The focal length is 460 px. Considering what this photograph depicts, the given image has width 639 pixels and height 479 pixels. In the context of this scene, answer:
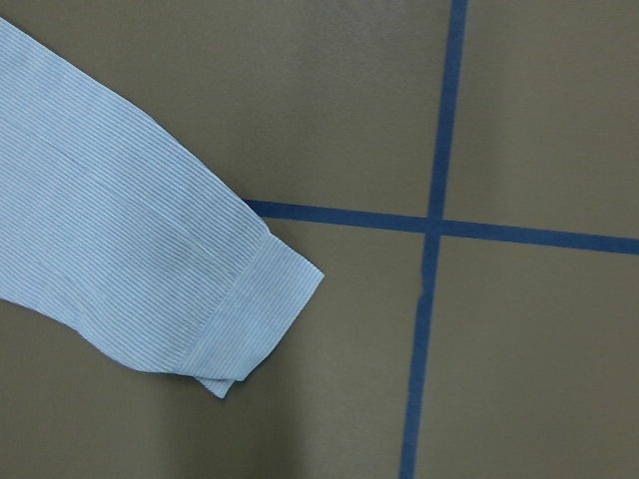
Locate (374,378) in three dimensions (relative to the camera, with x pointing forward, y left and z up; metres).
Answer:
(0.298, -0.035, -0.091)

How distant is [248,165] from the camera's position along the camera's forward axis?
0.962 feet

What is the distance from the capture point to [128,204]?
0.295 m

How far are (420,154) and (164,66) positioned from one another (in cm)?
17.1

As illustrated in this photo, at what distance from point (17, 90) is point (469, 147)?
0.946 feet

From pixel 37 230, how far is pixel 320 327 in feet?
0.641

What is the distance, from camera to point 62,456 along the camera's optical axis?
12.11 inches

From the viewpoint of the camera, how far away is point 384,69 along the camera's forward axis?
0.942 ft

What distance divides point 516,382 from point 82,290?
0.285 m

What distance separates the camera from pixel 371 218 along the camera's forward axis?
0.959 feet

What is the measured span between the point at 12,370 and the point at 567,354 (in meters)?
0.363

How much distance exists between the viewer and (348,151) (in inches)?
11.43

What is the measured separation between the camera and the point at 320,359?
0.299 metres

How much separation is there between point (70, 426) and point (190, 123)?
216mm

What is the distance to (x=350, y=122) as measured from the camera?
0.949 feet

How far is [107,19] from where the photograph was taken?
0.956 ft

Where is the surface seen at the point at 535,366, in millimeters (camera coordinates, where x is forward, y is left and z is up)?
(294, -137, -82)

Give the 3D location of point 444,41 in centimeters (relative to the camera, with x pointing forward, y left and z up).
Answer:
(28.5, -7.7, 12.2)
